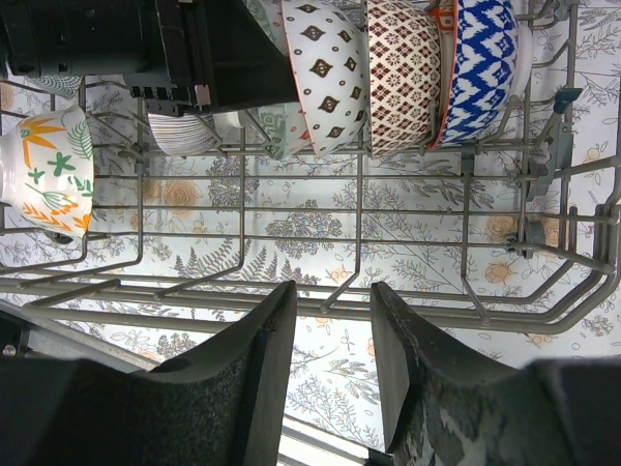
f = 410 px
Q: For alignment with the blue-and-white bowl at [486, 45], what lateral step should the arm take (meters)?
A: 0.085 right
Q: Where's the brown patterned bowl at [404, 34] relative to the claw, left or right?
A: right
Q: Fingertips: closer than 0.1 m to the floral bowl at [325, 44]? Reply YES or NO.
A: NO
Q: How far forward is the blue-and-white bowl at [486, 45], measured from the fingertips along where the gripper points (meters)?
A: 0.141
